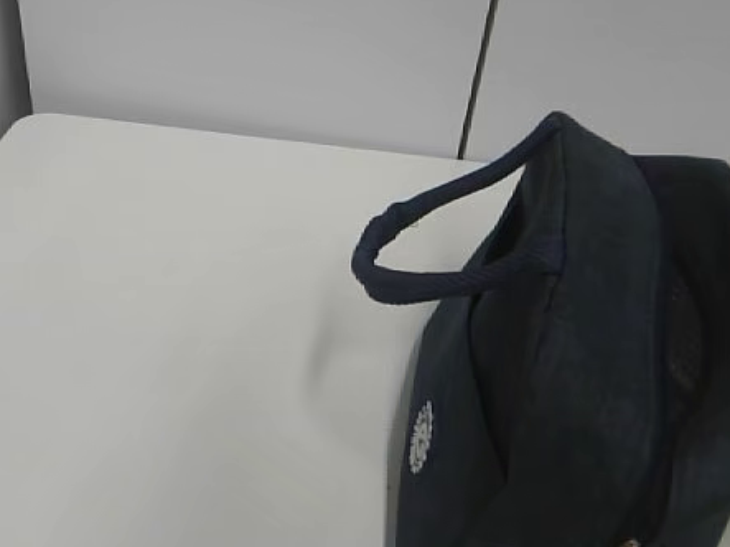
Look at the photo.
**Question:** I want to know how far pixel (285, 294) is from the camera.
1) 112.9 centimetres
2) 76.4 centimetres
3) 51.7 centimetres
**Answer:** 3

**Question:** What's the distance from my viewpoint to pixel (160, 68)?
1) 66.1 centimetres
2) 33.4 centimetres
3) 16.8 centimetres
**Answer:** 1

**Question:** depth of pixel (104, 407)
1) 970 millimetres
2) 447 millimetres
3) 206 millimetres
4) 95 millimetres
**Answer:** 2

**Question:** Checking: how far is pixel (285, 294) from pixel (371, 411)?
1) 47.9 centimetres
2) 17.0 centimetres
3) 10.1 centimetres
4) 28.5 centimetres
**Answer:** 3

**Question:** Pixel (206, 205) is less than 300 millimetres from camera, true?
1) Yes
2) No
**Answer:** 2

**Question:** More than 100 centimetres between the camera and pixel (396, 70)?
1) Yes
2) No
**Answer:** 2

